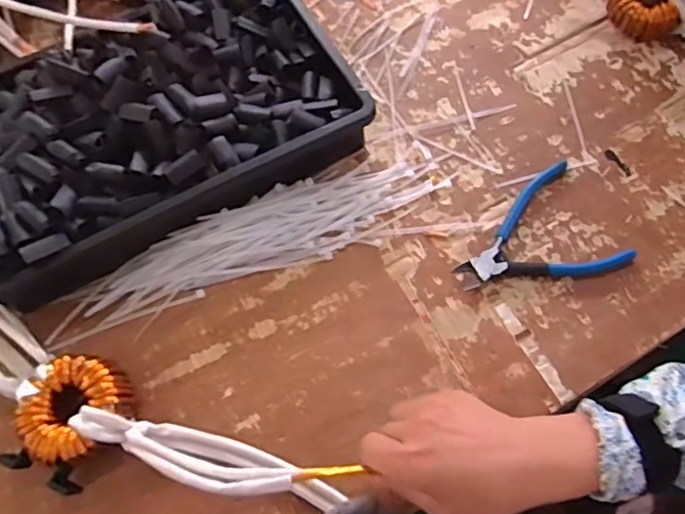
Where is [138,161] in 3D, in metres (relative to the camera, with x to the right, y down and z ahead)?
(-0.167, -0.080, 0.496)

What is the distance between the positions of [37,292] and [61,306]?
2.5cm

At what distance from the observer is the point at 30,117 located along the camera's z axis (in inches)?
19.86

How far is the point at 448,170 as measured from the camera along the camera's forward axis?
0.533 metres

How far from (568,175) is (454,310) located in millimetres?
172

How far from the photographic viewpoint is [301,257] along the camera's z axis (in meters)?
0.515

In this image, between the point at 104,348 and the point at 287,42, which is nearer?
the point at 104,348

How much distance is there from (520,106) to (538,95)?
2.3cm

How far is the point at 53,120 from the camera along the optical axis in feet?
1.681

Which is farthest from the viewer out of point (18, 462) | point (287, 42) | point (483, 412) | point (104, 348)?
point (287, 42)

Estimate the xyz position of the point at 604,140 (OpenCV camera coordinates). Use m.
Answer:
(0.252, -0.112, 0.522)

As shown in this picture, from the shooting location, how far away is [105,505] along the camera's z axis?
0.443 metres

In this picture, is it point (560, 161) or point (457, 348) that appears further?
point (560, 161)

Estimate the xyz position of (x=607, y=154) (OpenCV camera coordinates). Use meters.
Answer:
(0.252, -0.098, 0.516)

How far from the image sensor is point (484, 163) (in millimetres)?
533

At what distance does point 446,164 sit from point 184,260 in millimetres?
254

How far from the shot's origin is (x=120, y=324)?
0.511 meters

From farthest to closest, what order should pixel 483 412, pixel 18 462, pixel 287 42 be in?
pixel 287 42
pixel 18 462
pixel 483 412

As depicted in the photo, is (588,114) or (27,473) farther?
(588,114)

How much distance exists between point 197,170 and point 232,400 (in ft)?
0.624

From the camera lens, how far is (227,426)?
1.505 feet

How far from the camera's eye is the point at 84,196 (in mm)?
491

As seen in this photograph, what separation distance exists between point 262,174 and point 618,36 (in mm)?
399
